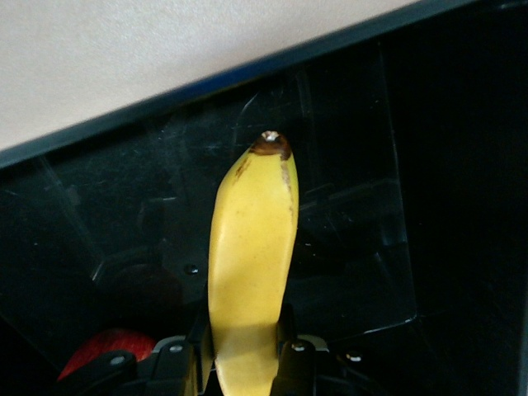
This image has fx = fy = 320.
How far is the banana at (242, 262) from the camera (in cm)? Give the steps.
True size ≈ 3.2 cm
Endpoints: (209, 259), (288, 267)
Size in the image = √((288 - 209)² + (267 - 259)²) = 79 px
Depth = focal length × true size / size in the image = 320 × 3.2 / 79 = 13.0 cm
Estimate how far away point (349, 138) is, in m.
0.182
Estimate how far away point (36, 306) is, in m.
0.234
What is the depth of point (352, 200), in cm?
20.2
